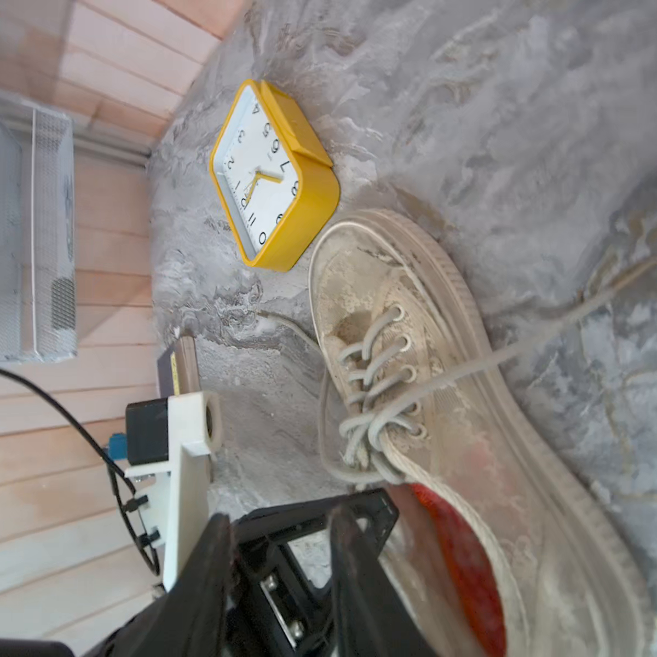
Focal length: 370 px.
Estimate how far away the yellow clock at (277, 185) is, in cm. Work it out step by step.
Actual size ≈ 16.2 cm
Endpoints: (240, 86), (302, 252)
Size in the image = √((302 − 240)² + (252 − 86)²) = 177 px
Depth = focal length × actual size / size in the image = 370 × 16.2 / 177 = 33.9 cm
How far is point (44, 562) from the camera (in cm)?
54.0
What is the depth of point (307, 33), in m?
0.335
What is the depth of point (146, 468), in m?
0.190
